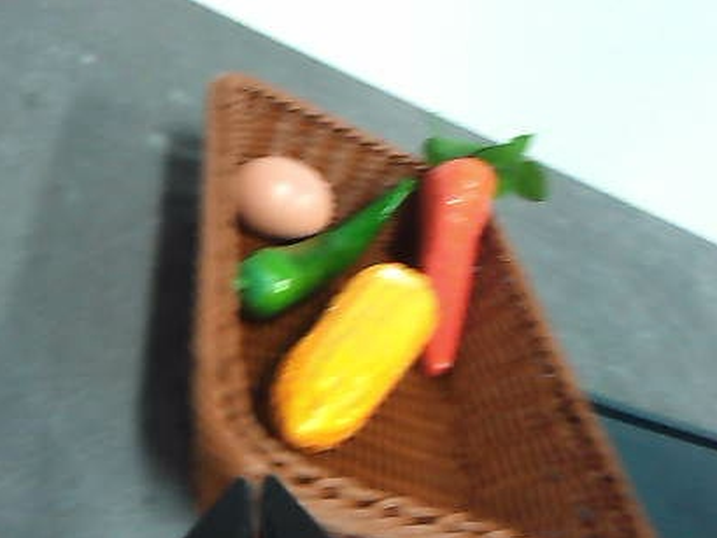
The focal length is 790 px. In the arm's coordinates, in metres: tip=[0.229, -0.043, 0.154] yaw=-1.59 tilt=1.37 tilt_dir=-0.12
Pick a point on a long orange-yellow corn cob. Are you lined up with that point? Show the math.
Long orange-yellow corn cob: pixel (353, 356)
Going straight down, the gripper lands: below the picture
Offset right in the picture: about 0.080 m
Offset up in the picture: about 0.172 m
Picture right, in the arm's axes = (cos(yaw), sin(yaw)) = (cos(-1.59), sin(-1.59)) = (-0.019, -1.000)
Picture up, in the arm's axes = (-sin(yaw), cos(yaw)) = (1.000, -0.019)
Move = offset right * picture right + offset up * picture up = 0.080 * (-0.019, -1.000) + 0.172 * (1.000, -0.019) = (0.170, -0.083) m
Goal = tip + move = (0.229, -0.043) + (0.170, -0.083) = (0.399, -0.126) m
Length of the move = sqrt(0.170^2 + (-0.083)^2) = 0.189 m
Lined up (within 0.02 m)? 0.189 >= 0.02, so no
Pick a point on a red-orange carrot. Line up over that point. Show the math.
Red-orange carrot: pixel (453, 246)
Going straight down, the gripper lands: below the picture
Offset right in the picture: about 0.154 m
Offset up in the picture: about 0.306 m
Picture right, in the arm's axes = (cos(yaw), sin(yaw)) = (cos(-1.59), sin(-1.59)) = (-0.019, -1.000)
Picture up, in the arm's axes = (-sin(yaw), cos(yaw)) = (1.000, -0.019)
Move = offset right * picture right + offset up * picture up = 0.154 * (-0.019, -1.000) + 0.306 * (1.000, -0.019) = (0.303, -0.160) m
Goal = tip + move = (0.229, -0.043) + (0.303, -0.160) = (0.532, -0.203) m
Length of the move = sqrt(0.303^2 + (-0.160)^2) = 0.343 m
Lined up to begin with (within 0.02 m)? 0.343 >= 0.02, so no
